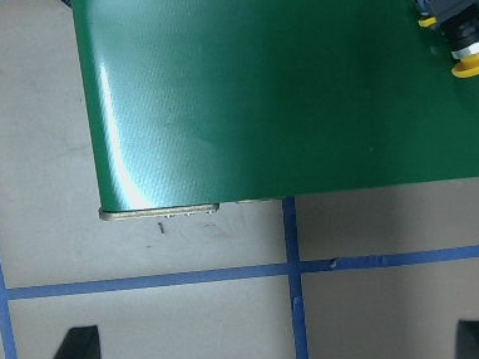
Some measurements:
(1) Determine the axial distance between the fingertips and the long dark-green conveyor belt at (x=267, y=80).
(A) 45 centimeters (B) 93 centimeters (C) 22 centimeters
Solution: C
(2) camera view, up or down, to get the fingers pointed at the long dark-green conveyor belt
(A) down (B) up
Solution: B
